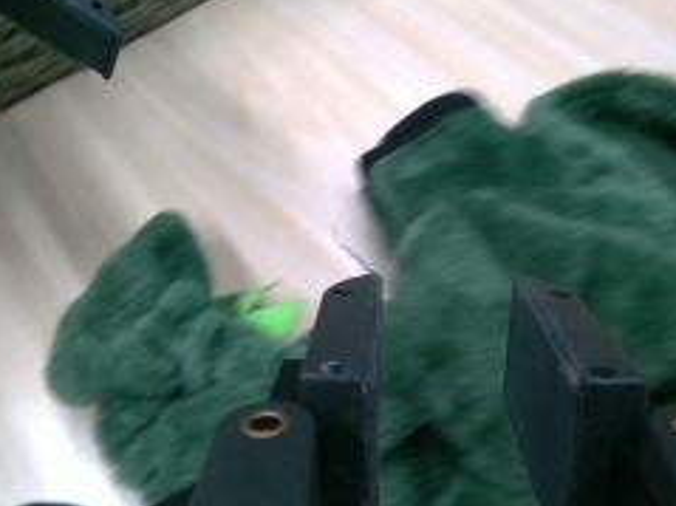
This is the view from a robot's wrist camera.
Question: Answer this for the image: pixel (145, 476) closer to the camera than pixel (131, 49)? (yes/no)
Answer: Yes

Question: Straight-line distance, pixel (445, 481) to pixel (182, 275) (centimeters)? Just the number.
Answer: 10.6

Question: What is the distance between the camera and pixel (445, 481) (centimeters)? Just the number.
Answer: 14.9

Question: Could you check which is nearer to the camera, pixel (578, 428) or pixel (182, 275)?
Answer: pixel (578, 428)

Question: Depth reading at pixel (502, 145) (centimeters)? Just the number.
Answer: 18.4

Question: Along the viewing direction, how far away is pixel (301, 309) (centimeters)? Just the number.
Answer: 20.9

